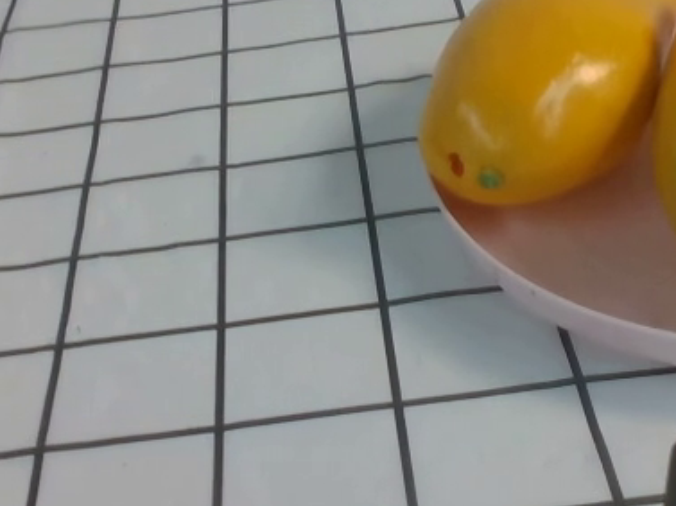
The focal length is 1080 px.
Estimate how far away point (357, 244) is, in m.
0.34
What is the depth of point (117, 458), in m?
0.29
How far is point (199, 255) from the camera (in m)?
0.35
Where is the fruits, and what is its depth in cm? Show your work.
Position in the image: (554, 69)
Endpoints: (448, 43), (647, 103)
Span in pixels = √((647 - 448)² + (103 - 43)²) = 208 px
Real span ≈ 6.0 cm
Depth = focal length × real span / span in pixels = 1080 × 6.0 / 208 = 31.2 cm
